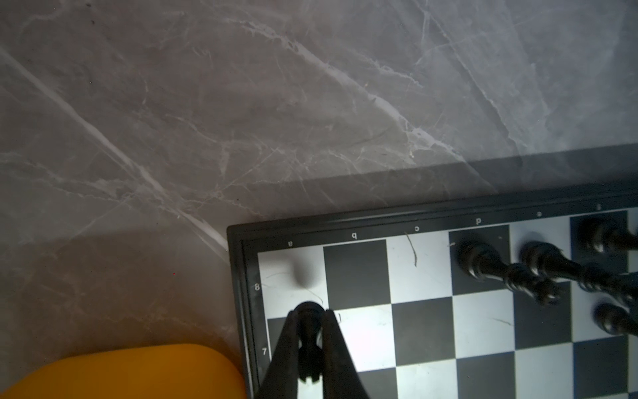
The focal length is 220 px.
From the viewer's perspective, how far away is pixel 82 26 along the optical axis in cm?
13.2

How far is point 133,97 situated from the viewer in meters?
0.14

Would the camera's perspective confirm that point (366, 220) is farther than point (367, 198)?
No

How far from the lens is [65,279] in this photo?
0.464 feet

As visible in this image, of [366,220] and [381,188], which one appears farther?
[381,188]

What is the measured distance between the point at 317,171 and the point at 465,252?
95 mm

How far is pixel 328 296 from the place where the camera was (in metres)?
0.13

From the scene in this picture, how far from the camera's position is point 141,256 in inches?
5.58

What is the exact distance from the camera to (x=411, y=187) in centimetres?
14.4

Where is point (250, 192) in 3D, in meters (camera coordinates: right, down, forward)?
(-0.039, -0.002, 0.141)

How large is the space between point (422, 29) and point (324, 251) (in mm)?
141

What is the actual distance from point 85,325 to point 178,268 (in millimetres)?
70

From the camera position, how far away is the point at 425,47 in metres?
0.14

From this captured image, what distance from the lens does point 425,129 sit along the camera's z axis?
143 millimetres

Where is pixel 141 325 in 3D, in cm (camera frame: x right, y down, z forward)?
(-11.0, 7.8, 14.5)

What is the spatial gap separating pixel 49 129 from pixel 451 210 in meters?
0.24

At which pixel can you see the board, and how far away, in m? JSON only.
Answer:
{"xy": [422, 331], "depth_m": 0.129}
